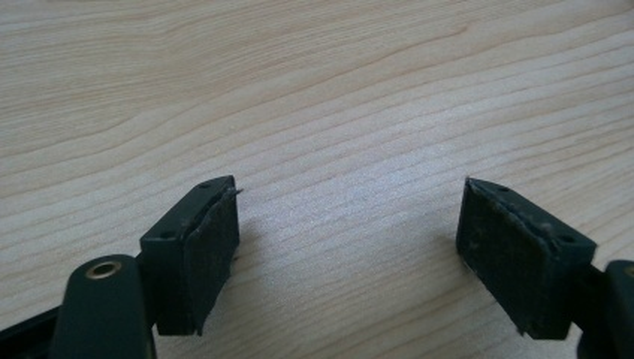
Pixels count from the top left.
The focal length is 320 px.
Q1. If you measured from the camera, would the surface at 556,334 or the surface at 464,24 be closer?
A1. the surface at 556,334

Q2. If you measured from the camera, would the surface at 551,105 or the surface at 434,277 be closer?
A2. the surface at 434,277

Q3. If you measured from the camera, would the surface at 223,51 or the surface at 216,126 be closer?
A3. the surface at 216,126

